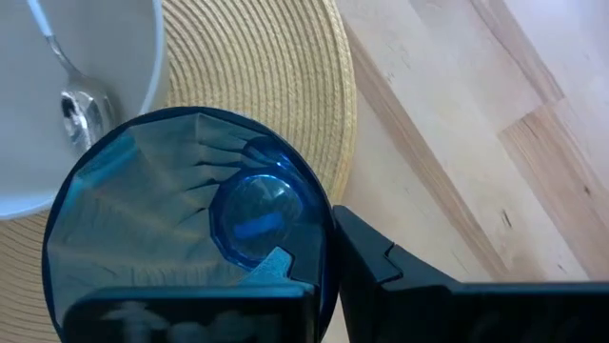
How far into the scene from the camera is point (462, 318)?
37 millimetres

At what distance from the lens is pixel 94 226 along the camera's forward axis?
108mm

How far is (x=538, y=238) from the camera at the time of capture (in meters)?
0.211

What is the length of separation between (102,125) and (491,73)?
10.24 inches

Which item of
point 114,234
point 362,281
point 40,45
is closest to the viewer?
point 362,281

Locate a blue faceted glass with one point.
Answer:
[182,229]

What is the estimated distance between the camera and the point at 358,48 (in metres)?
0.211

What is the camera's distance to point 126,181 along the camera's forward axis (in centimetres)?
11.1

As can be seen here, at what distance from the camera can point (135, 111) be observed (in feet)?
0.659

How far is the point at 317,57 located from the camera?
208 millimetres

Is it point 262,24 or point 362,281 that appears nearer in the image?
point 362,281

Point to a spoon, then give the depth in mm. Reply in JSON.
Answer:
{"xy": [67, 90], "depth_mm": 192}

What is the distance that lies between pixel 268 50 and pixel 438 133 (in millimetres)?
128

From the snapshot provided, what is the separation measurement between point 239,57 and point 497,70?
0.581 feet

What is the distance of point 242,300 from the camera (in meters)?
0.034

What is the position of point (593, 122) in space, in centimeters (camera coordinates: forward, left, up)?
(21.2, -20.0, 3.2)

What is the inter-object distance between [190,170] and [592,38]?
27.6 cm

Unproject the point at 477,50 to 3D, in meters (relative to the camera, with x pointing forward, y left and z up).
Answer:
(0.212, -0.120, 0.082)
